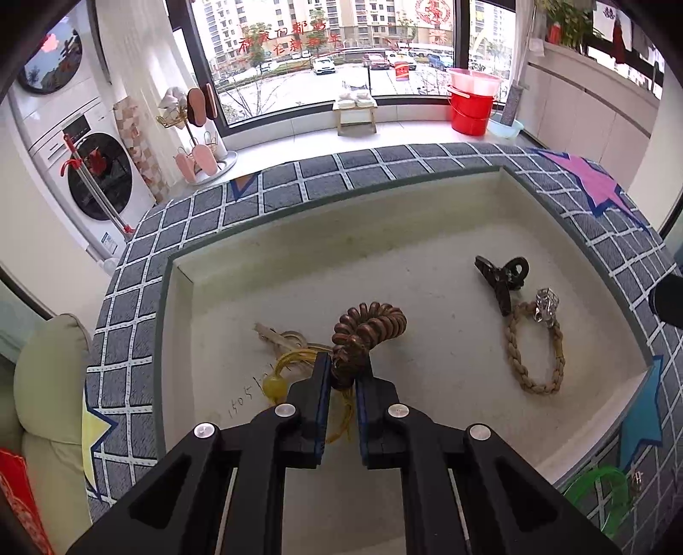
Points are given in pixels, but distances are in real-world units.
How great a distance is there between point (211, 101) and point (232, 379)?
1627 millimetres

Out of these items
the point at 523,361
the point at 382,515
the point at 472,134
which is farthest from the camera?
the point at 472,134

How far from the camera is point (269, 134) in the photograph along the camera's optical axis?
1.538m

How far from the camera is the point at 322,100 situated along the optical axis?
145.6 cm

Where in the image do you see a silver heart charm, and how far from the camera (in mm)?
(547, 305), 135 mm

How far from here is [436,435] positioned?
6.6 cm

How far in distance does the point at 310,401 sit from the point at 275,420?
16 millimetres

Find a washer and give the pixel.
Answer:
[112,181]

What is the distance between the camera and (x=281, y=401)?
0.407ft

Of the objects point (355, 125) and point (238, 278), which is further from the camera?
point (355, 125)

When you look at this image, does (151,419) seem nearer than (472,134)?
Yes

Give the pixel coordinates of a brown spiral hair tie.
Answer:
[367,329]

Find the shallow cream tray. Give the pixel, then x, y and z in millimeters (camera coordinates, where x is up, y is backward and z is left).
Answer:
(427,214), at (59, -188, -64)

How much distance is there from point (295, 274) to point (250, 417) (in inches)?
3.83

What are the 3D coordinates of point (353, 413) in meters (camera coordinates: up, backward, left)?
(-0.060, -0.121, -0.005)

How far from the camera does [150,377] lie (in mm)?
146

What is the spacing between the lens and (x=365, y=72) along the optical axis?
130.9 centimetres

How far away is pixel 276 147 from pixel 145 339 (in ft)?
5.466

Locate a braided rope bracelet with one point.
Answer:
[534, 354]

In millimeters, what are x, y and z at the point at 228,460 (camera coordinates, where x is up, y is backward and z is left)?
(-52, -64, 36)

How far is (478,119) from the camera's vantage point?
1.282 m

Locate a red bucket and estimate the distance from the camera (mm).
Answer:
(470, 111), 1253 mm

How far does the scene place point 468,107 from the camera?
1234 millimetres
